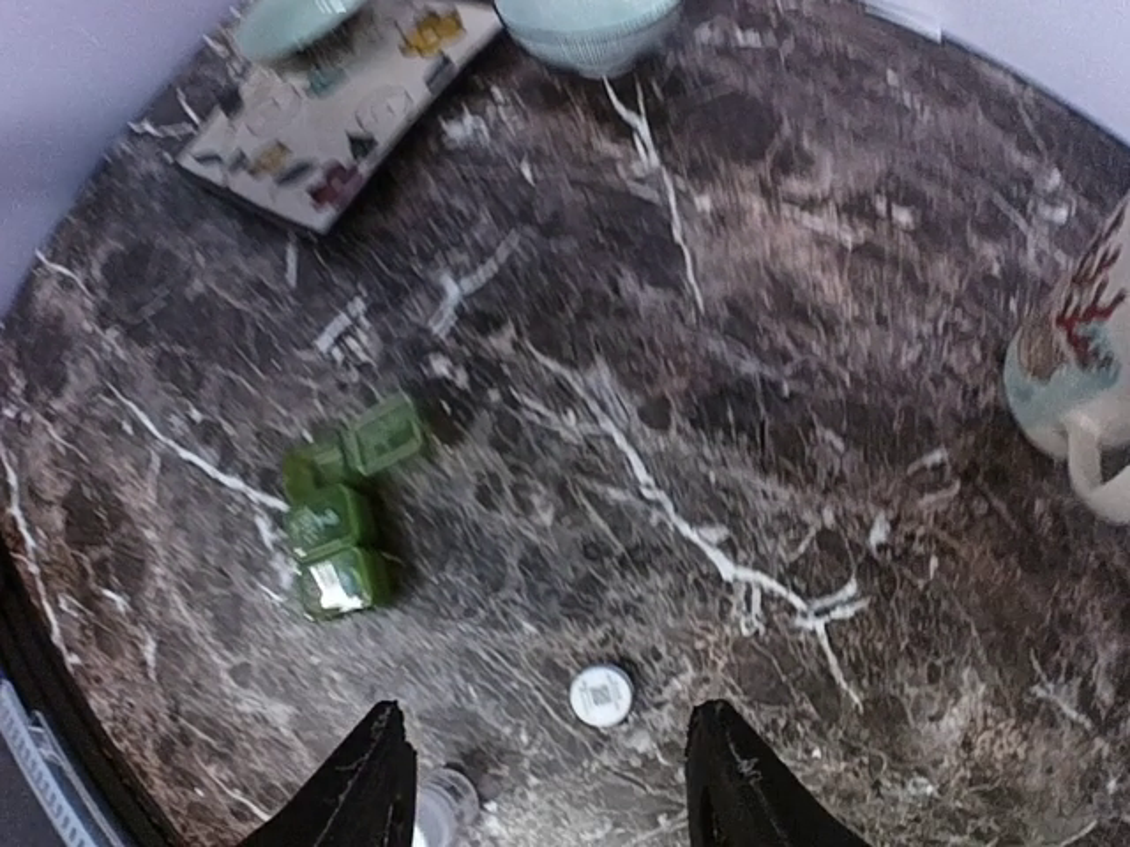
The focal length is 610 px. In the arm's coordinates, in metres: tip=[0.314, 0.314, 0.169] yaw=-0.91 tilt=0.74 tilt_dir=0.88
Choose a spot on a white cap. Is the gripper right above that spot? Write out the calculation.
White cap: pixel (602, 687)
Where the gripper would land: (627, 645)
Offset right in the picture ~ -0.009 m
Offset up in the picture ~ -0.017 m
Picture right, in the arm's axes = (cos(yaw), sin(yaw)) = (cos(-0.91), sin(-0.91)) = (0.614, -0.790)
Picture up, in the arm's axes = (-sin(yaw), cos(yaw)) = (0.790, 0.614)
Move = offset right * picture right + offset up * picture up = -0.009 * (0.614, -0.790) + (-0.017) * (0.790, 0.614) = (-0.019, -0.003) m
Goal = tip + move = (0.314, 0.314) + (-0.019, -0.003) = (0.295, 0.311) m
Length of the move = sqrt((-0.019)**2 + (-0.003)**2) = 0.019 m
Lined up (within 0.02 m)? 0.019 < 0.02, so yes
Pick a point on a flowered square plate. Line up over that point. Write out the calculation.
Flowered square plate: pixel (292, 142)
Where the gripper would land: (627, 645)
Offset right in the picture ~ -0.215 m
Offset up in the picture ~ 0.314 m
Picture right, in the arm's axes = (cos(yaw), sin(yaw)) = (cos(-0.91), sin(-0.91)) = (0.614, -0.790)
Picture up, in the arm's axes = (-sin(yaw), cos(yaw)) = (0.790, 0.614)
Move = offset right * picture right + offset up * picture up = -0.215 * (0.614, -0.790) + 0.314 * (0.790, 0.614) = (0.116, 0.363) m
Goal = tip + move = (0.314, 0.314) + (0.116, 0.363) = (0.430, 0.677) m
Length of the move = sqrt(0.116**2 + 0.363**2) = 0.381 m
Lined up before moving (within 0.02 m)? 0.381 >= 0.02, so no
